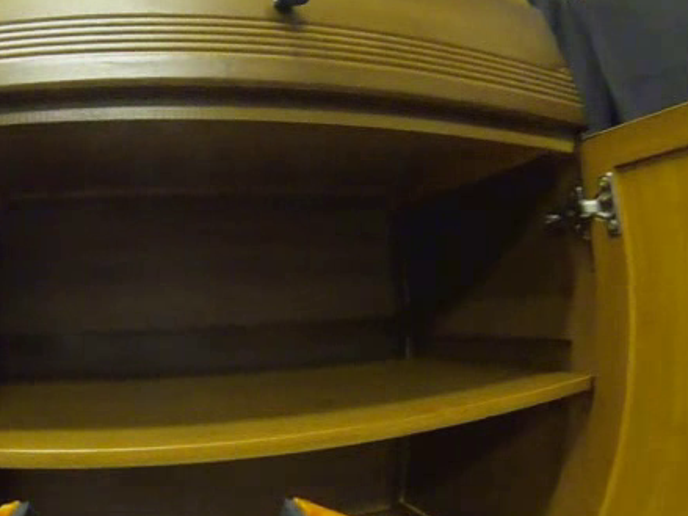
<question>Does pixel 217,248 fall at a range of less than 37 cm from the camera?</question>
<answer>No</answer>
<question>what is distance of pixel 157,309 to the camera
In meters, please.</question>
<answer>The camera sees pixel 157,309 at a depth of 0.537 m.</answer>
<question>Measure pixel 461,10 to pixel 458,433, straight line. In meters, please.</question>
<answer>The distance from pixel 461,10 to pixel 458,433 is 0.514 m.</answer>
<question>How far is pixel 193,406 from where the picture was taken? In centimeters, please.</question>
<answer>The estimated depth of pixel 193,406 from the camera is 34.2 cm.</answer>
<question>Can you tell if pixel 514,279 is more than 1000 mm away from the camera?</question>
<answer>No</answer>
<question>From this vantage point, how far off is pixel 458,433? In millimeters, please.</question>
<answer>From the viewpoint of this photo, pixel 458,433 is 587 mm away.</answer>
